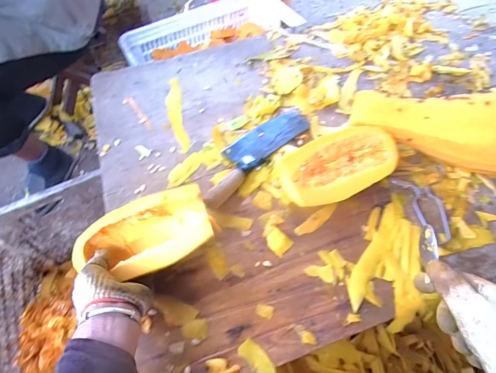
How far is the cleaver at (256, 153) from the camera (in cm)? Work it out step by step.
Endpoints: (203, 200), (301, 114)
Actual size ≈ 24.4 cm
Apparent size = √((301 − 203)² + (200 − 114)²) = 130 px
Focal length ≈ 320 px
Depth = focal length × actual size / apparent size = 320 × 24.4 / 130 = 60.1 cm
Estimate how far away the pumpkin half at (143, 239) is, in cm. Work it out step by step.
Endpoints: (72, 264), (208, 213)
Actual size ≈ 21.2 cm
Apparent size = √((208 − 72)² + (264 − 213)²) = 145 px
Depth = focal length × actual size / apparent size = 320 × 21.2 / 145 = 46.8 cm
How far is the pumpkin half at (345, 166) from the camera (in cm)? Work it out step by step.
Endpoints: (284, 192), (393, 137)
Actual size ≈ 20.5 cm
Apparent size = √((393 − 284)² + (192 − 137)²) = 122 px
Depth = focal length × actual size / apparent size = 320 × 20.5 / 122 = 53.8 cm
